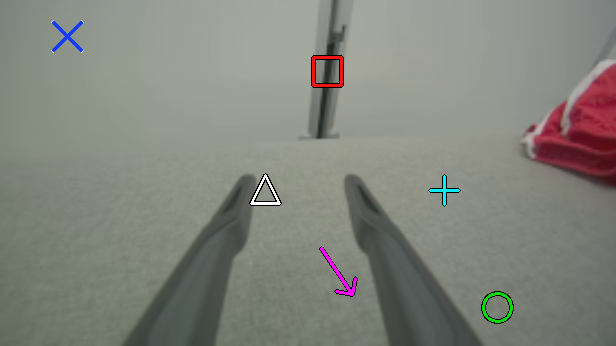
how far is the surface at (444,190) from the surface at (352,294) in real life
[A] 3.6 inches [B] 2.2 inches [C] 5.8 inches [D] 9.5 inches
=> C
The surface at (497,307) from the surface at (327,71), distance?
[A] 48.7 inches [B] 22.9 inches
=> B
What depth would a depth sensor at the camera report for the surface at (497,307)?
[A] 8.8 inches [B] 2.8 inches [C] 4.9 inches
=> C
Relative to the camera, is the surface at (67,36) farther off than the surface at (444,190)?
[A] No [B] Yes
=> B
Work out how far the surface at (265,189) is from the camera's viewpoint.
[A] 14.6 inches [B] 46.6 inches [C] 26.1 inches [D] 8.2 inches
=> D
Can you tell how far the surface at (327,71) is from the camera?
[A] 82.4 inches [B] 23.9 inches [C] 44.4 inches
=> B
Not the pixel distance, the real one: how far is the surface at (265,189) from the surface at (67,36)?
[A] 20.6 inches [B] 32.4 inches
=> A
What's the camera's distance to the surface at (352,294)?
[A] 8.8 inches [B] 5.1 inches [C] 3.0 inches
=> B
